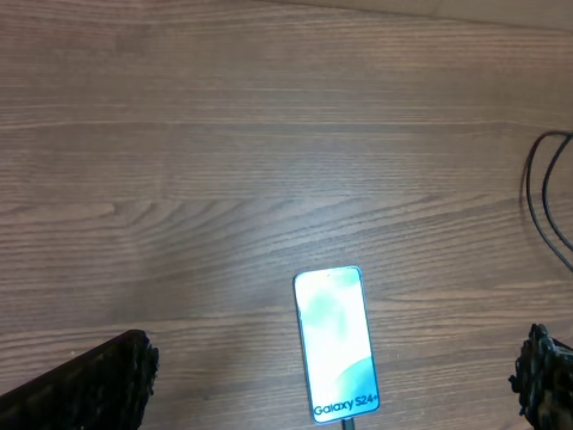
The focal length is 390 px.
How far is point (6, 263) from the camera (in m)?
0.37
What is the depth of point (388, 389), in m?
0.43
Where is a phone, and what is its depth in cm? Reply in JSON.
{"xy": [339, 368], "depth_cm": 41.4}
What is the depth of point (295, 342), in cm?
41.9
